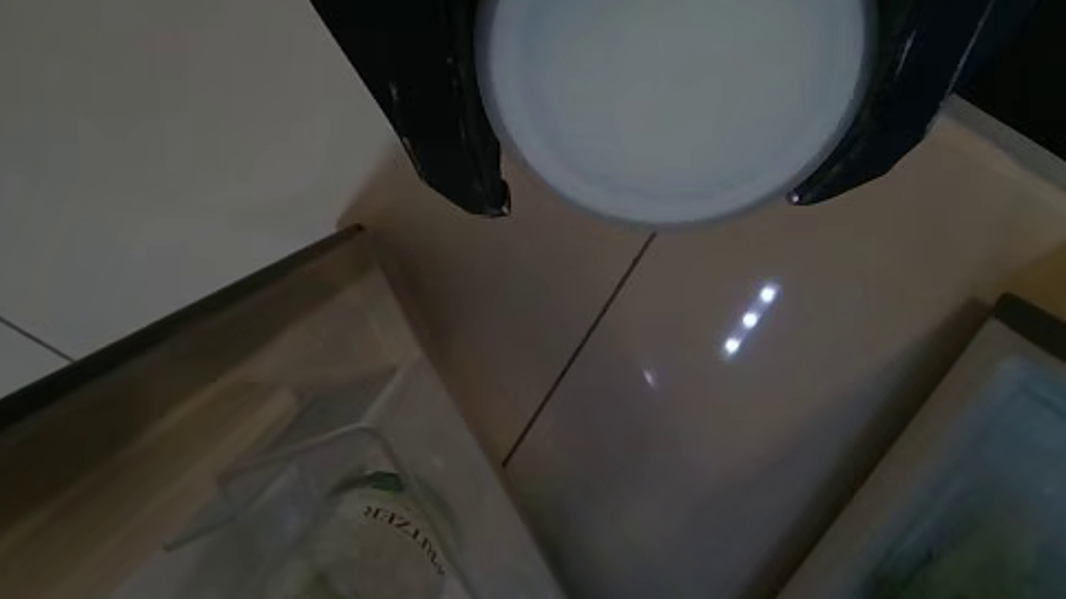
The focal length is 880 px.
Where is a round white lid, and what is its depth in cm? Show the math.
Pixel: (675, 23)
Edge pixels: (481, 43), (870, 43)
Apparent size = 870 - 481 = 389 px
True size ≈ 3.3 cm
Distance = focal length * true size / apparent size = 880 * 3.3 / 389 = 7.5 cm
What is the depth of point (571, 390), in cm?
80.1
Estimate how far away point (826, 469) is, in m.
0.801
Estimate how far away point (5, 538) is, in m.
0.317
